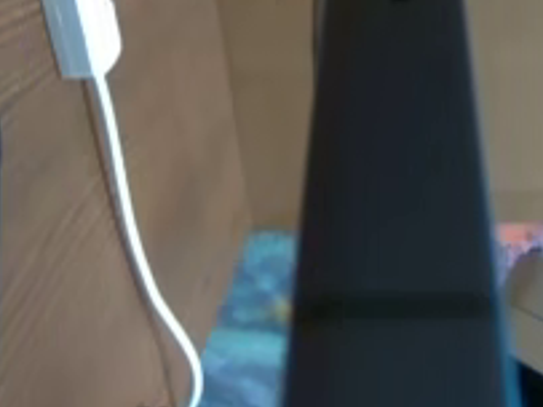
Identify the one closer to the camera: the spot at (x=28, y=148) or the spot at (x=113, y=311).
spot at (x=28, y=148)
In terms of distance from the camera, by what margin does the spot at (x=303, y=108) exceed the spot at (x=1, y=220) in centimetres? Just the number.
47.8
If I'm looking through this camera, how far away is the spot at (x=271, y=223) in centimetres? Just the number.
108.4
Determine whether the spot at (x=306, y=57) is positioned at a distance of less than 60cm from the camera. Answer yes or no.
no
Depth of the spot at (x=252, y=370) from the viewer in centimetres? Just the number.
118.7
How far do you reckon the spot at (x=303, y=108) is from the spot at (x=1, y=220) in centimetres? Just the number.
52.9
